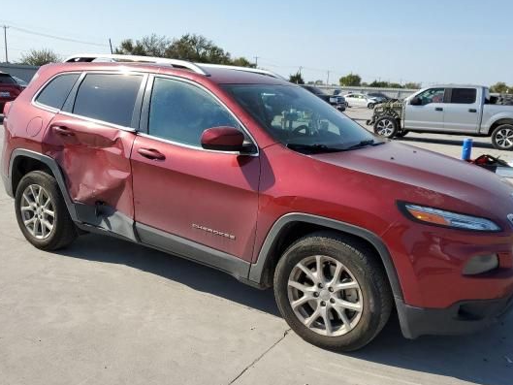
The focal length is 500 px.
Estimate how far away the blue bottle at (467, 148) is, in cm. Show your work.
Opposite edges: (468, 138), (465, 160)
Real size ≈ 27.7 cm
Size in the image = √((468 − 465)² + (160 − 138)²) = 22 px
Distance from the camera = focal length × real size / size in the image = 500 × 27.7 / 22 = 629.5 cm
